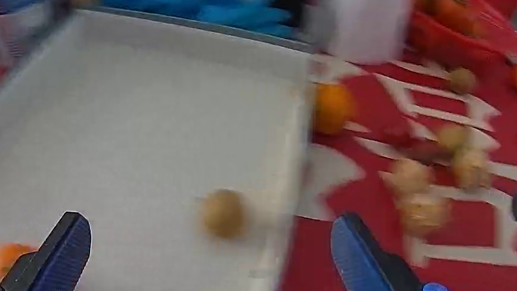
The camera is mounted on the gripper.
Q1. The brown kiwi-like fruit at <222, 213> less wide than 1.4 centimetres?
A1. No

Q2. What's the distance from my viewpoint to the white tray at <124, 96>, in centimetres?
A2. 26.9 centimetres

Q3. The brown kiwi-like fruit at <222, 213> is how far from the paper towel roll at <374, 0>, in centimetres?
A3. 21.6 centimetres

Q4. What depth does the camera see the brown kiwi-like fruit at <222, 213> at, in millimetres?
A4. 183 millimetres

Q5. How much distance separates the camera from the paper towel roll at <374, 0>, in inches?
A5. 10.7 inches

